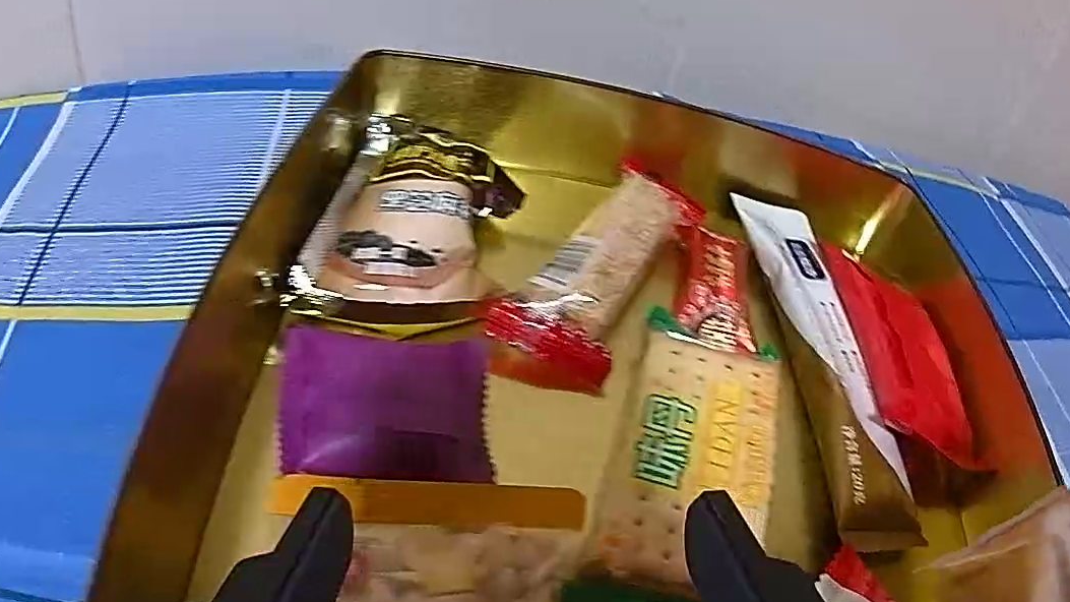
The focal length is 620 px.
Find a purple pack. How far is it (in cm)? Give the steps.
Pixel: (379, 401)
Opposite edges: (277, 399), (484, 408)
Apparent span = √((484 − 277)² + (408 − 399)²) = 207 px
Actual span ≈ 5.9 cm
Depth = focal length × actual span / apparent span = 620 × 5.9 / 207 = 17.7 cm
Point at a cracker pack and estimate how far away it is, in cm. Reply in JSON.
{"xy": [690, 447], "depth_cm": 17.6}
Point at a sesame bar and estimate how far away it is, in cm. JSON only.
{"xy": [605, 254], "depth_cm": 21.9}
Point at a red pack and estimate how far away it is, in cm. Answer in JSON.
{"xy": [909, 375], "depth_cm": 20.7}
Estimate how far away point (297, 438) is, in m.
0.15
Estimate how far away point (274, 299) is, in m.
0.20
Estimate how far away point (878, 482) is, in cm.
18.0
